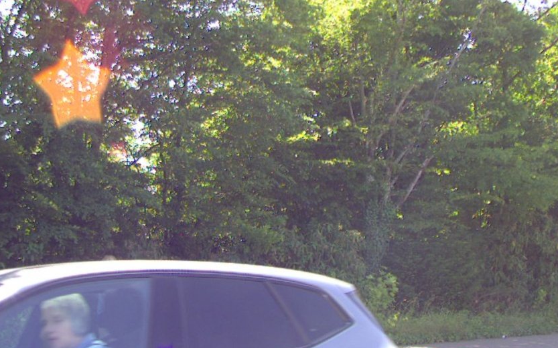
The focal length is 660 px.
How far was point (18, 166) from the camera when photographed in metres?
9.89

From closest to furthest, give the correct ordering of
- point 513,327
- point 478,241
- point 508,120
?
point 513,327 < point 478,241 < point 508,120

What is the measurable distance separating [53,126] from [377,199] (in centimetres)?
952

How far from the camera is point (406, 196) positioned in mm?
20739

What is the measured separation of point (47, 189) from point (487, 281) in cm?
1240

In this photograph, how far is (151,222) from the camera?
1338 cm

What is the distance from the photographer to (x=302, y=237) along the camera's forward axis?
48.5 feet

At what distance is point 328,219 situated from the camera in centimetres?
1642

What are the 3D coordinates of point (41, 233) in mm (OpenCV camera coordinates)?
(-3700, 874, 9825)

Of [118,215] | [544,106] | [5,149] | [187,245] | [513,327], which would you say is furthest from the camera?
[544,106]

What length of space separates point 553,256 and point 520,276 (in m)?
1.73

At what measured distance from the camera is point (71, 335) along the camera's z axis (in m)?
3.83

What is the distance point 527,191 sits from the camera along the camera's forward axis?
1839cm

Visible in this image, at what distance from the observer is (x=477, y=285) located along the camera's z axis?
1854cm

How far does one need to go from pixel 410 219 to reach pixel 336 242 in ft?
9.18

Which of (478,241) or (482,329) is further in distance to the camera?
(478,241)

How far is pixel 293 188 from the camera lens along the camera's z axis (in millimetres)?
16361

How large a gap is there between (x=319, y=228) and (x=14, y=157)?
8351 millimetres

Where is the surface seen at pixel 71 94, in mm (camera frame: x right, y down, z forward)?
(-3659, -1389, 11392)

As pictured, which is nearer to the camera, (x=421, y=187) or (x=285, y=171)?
(x=285, y=171)

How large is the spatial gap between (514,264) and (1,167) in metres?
14.7

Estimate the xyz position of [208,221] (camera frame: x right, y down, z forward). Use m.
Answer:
(-1.50, 0.94, 14.01)

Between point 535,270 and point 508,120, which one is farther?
point 508,120
